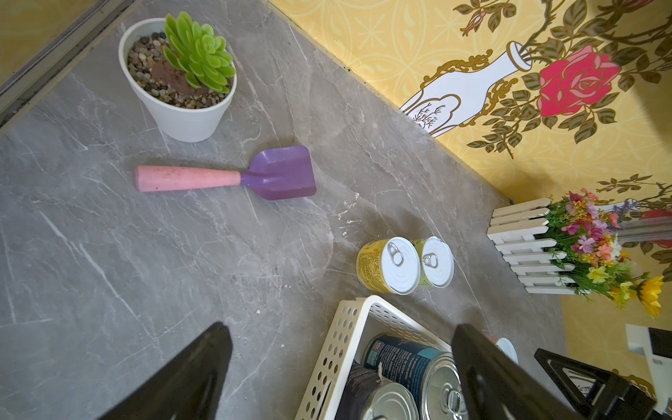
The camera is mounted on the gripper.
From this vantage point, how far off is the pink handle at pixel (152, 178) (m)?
~0.236 m

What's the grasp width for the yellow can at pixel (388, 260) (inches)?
~3.7 in

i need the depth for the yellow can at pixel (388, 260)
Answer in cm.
~32.7 cm

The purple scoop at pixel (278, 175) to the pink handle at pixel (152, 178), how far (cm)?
~13.8 cm

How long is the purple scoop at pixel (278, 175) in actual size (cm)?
~9.7 cm

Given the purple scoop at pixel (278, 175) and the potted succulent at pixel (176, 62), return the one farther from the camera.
the purple scoop

